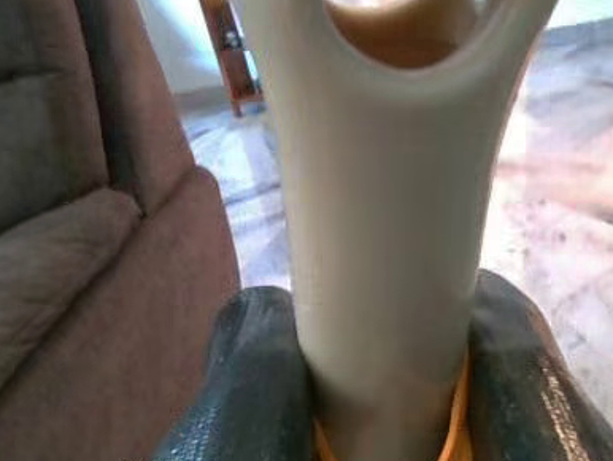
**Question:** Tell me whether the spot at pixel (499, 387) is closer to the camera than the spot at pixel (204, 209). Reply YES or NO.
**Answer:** YES

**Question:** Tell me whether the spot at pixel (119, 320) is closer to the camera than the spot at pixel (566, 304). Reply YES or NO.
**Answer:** YES

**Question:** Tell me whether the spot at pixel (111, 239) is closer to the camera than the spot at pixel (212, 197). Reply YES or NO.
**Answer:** YES

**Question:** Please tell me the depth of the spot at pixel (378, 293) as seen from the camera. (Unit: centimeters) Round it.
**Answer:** 7 centimeters

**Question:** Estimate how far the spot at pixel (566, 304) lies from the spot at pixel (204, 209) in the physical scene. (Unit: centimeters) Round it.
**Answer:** 76 centimeters

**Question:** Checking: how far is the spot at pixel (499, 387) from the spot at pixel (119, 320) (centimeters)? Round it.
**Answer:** 89 centimeters

